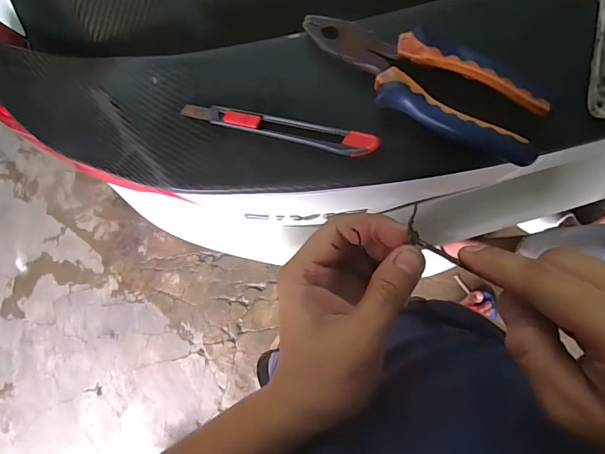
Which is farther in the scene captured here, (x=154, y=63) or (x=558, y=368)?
(x=154, y=63)

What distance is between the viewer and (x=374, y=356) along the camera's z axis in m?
0.24

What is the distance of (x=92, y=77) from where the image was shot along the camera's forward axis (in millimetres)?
348

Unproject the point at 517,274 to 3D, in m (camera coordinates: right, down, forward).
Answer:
(0.102, 0.022, 0.203)

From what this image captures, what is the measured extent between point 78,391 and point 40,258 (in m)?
0.50

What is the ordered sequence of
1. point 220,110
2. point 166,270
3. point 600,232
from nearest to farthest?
point 220,110
point 600,232
point 166,270

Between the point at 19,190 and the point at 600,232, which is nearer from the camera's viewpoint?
the point at 600,232

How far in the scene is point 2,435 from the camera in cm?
158.3

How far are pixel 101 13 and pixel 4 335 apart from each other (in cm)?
159.9

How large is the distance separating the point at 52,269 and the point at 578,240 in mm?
1594

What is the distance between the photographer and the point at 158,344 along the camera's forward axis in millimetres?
1480

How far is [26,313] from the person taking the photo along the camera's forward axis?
60.43 inches

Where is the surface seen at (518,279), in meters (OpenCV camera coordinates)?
(0.102, 0.025, 0.202)

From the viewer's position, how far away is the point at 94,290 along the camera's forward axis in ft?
4.99

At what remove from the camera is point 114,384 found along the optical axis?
151.4 cm

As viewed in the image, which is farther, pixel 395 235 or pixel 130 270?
pixel 130 270

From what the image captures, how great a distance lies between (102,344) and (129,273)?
0.26 meters

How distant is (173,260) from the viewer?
1.46m

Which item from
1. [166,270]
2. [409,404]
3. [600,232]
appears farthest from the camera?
[166,270]

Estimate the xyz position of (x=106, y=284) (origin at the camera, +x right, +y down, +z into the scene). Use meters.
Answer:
(-0.695, 0.205, 1.507)

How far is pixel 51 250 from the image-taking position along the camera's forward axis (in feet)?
4.96

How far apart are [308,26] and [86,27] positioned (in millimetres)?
205

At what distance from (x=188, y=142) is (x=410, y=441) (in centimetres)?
26.2
